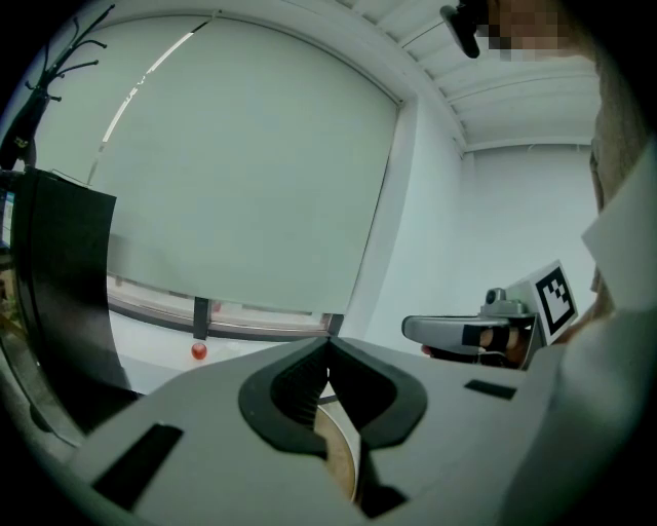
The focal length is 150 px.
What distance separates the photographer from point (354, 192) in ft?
3.032

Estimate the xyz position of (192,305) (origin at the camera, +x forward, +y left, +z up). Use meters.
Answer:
(0.794, 0.876, -0.277)

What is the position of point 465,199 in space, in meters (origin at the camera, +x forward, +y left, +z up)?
(1.305, -1.502, 0.692)

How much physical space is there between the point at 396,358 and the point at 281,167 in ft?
2.858

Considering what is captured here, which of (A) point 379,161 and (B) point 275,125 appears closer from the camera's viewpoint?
(B) point 275,125

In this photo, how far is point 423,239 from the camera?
1006 millimetres

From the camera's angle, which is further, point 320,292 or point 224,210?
point 320,292

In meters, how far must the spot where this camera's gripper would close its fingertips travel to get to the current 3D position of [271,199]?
0.761

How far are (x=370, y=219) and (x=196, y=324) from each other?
4.042ft

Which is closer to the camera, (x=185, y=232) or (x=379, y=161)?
(x=185, y=232)

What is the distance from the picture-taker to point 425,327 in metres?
0.127

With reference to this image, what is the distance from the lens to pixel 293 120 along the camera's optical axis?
0.667 m

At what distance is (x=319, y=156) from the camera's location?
2.558ft

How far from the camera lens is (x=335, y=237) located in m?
0.912

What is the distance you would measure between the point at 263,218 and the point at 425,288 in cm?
124.8

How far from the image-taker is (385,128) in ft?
3.127

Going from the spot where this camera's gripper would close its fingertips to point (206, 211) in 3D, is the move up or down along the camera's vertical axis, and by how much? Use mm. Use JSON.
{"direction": "up", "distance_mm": 289}

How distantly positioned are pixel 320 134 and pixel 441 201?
1072 mm

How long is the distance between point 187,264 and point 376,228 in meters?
1.101

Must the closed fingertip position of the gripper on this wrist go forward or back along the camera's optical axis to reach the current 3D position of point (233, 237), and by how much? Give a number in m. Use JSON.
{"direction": "forward", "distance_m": 0.550}

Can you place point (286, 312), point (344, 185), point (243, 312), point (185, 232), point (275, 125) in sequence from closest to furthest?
1. point (185, 232)
2. point (275, 125)
3. point (344, 185)
4. point (243, 312)
5. point (286, 312)

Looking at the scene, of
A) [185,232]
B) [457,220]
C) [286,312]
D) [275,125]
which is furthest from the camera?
[457,220]

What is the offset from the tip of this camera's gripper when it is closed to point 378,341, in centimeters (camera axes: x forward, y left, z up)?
(86.3, -33.4, -48.9)

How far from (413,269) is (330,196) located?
0.737 metres

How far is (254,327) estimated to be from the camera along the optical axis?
0.939 meters

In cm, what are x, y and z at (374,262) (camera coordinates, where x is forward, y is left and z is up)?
(98.0, -29.6, 0.2)

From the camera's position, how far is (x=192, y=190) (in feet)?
1.741
